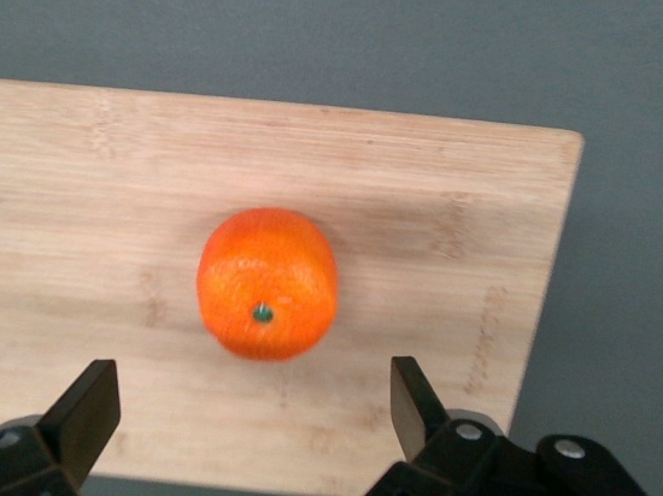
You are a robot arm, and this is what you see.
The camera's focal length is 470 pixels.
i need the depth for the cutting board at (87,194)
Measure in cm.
Approximately 24.4 cm.
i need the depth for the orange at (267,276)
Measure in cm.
Approximately 19.4 cm.
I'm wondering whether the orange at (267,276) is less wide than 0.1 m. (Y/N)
Y.
